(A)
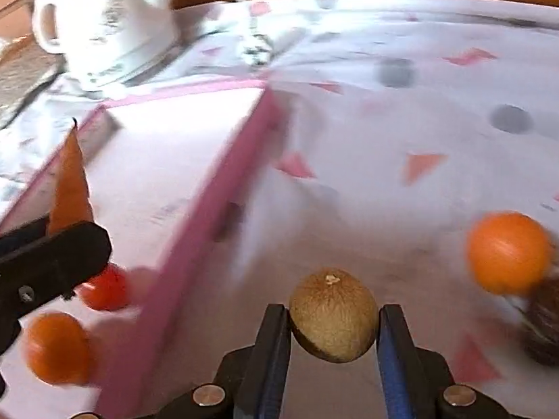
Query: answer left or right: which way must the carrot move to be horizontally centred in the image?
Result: Right
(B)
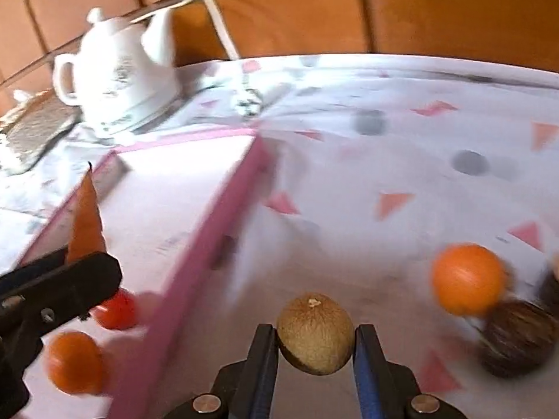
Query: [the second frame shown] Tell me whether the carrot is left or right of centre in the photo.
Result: Left
